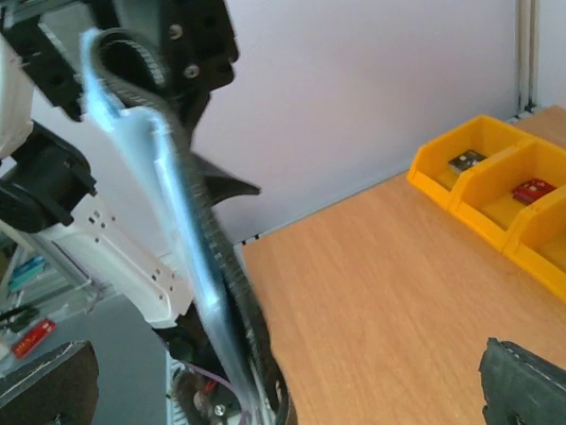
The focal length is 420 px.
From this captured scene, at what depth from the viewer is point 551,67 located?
2.626 feet

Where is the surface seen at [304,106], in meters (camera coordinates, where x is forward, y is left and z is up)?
(0.791, -0.040, 0.200)

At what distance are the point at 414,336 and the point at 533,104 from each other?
62.1 centimetres

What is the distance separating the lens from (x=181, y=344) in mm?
571

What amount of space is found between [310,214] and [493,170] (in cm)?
38.5

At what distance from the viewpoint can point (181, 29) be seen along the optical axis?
20.3 centimetres

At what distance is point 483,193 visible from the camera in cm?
68.4

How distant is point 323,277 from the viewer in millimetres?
714

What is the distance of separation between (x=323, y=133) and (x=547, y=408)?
30.94 inches

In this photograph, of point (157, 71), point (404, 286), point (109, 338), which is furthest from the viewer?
point (109, 338)

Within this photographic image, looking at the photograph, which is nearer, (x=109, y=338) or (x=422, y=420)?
(x=422, y=420)

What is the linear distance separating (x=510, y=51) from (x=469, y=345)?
2.009ft

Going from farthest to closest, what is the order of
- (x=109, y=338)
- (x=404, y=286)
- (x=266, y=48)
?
1. (x=109, y=338)
2. (x=266, y=48)
3. (x=404, y=286)

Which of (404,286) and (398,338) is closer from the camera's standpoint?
(398,338)

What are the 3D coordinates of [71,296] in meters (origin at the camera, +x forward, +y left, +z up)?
(0.918, 0.467, -0.187)

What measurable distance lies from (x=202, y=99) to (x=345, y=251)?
566 mm

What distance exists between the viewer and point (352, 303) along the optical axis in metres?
0.656

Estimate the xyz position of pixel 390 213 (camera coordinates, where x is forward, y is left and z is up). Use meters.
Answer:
(0.775, -0.199, -0.001)

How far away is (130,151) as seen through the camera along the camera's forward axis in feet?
0.386

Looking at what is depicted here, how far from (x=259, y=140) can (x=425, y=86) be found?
1.141ft

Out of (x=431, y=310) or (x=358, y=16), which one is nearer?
(x=431, y=310)

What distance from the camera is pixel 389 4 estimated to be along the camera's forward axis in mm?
722

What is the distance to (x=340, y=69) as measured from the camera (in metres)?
0.766
